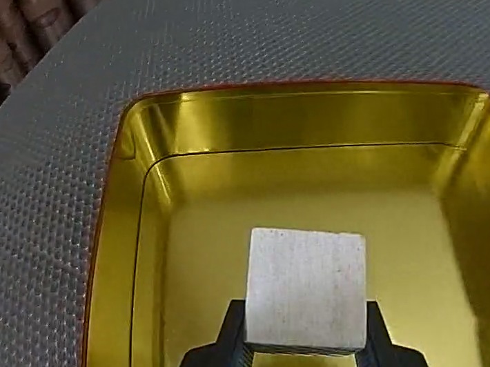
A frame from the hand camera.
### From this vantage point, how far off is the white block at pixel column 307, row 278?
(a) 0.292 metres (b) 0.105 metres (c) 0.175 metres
(b)

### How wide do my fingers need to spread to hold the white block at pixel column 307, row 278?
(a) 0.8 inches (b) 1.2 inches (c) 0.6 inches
(b)

